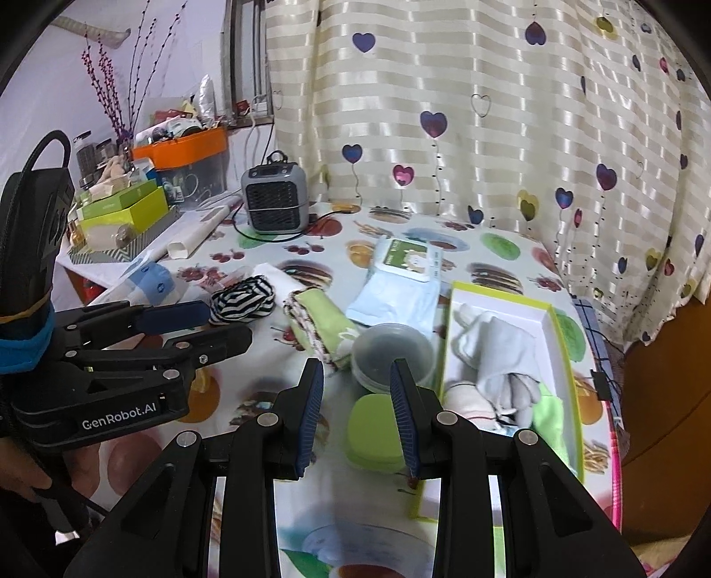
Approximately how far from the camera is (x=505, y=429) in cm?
17.6

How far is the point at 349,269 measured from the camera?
0.41 metres

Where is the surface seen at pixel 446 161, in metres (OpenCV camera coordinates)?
(0.215, -0.315, 0.550)

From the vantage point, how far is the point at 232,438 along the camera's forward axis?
0.225 feet

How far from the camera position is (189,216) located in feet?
2.02

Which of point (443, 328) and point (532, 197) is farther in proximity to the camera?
point (532, 197)

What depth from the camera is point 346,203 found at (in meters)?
0.63

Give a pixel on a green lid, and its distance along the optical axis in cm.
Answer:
(375, 433), 16.6 cm

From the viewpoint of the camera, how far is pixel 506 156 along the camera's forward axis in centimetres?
47.8

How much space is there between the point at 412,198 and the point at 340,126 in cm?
24.0

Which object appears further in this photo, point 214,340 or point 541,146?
point 541,146

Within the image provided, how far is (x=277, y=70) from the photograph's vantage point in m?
0.44

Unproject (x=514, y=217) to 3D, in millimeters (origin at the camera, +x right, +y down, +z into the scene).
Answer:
(397, -200, 572)

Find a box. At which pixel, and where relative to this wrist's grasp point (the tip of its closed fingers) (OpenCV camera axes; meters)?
(562, 355), offset (0.246, 0.032, 0.120)

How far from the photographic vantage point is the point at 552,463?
5.1 centimetres

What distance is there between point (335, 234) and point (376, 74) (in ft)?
1.23

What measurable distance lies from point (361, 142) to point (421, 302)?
0.44m

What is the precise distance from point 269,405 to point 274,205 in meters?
0.34

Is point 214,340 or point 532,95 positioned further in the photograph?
point 532,95
